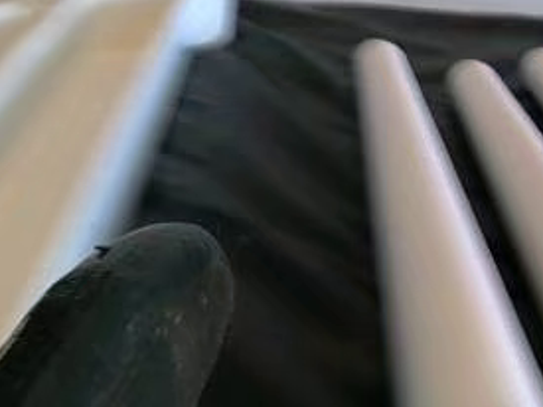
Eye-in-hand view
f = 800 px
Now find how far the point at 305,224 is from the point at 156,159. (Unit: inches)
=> 2.9
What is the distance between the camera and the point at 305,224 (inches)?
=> 11.3
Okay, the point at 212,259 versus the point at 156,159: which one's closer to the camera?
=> point at 212,259
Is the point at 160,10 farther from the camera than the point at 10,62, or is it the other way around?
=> point at 160,10
